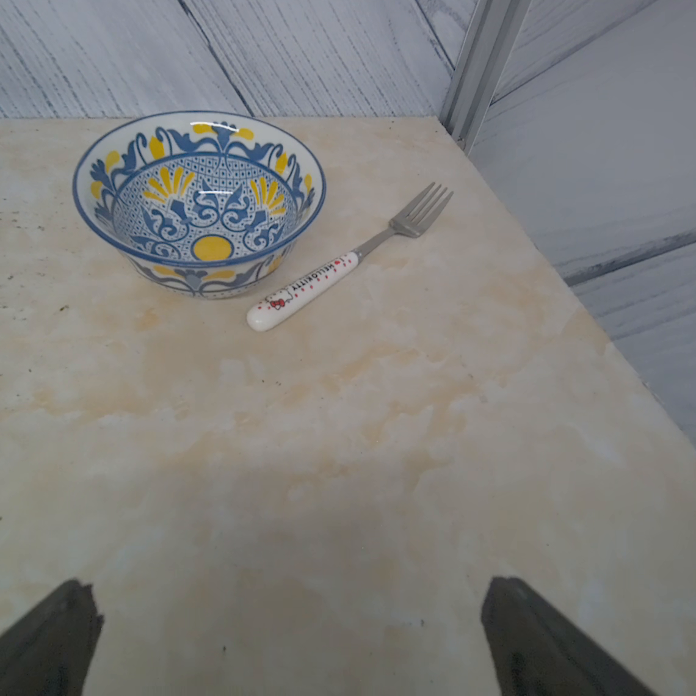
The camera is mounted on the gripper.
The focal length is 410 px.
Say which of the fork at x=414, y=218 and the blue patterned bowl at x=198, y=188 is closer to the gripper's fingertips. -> the blue patterned bowl
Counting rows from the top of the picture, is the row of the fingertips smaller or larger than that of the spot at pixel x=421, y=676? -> smaller
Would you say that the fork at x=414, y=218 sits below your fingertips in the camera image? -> no
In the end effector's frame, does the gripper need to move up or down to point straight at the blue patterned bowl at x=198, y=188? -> up
